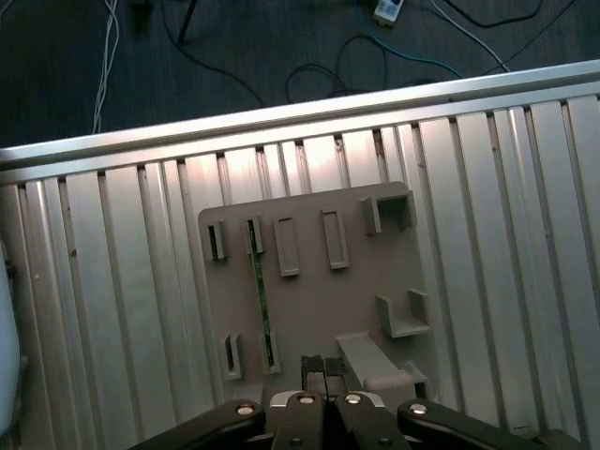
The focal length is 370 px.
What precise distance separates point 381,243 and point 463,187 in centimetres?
10.5

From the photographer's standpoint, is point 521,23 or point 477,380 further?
point 521,23

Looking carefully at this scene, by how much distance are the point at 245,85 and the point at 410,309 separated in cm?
106.5

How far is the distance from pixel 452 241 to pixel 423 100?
147mm

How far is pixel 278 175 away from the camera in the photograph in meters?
0.372

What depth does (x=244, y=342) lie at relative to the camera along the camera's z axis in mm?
359

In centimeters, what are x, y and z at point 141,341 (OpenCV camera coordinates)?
(-15.4, 10.9, 36.2)

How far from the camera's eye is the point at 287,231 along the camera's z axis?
0.354 meters

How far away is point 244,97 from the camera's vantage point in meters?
1.224

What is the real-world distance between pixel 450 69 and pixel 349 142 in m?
1.097

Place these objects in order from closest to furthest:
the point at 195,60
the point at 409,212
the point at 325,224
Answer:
the point at 409,212 → the point at 325,224 → the point at 195,60

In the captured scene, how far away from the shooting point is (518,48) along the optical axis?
1.266m

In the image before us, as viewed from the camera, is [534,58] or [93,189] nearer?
[93,189]

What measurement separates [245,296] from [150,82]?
1.111 m

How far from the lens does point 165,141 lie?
0.375m

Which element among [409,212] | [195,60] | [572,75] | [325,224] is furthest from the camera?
[195,60]

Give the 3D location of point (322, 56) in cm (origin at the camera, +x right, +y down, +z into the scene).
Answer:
(7.9, -58.0, 123.3)

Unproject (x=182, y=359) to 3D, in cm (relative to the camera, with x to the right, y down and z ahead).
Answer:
(-11.4, 12.7, 36.3)

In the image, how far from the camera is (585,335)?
37.2 centimetres

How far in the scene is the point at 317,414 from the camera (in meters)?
0.105

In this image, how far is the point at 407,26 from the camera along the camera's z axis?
124.8 centimetres

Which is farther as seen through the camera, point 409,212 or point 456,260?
point 456,260

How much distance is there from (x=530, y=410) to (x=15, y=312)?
520 millimetres
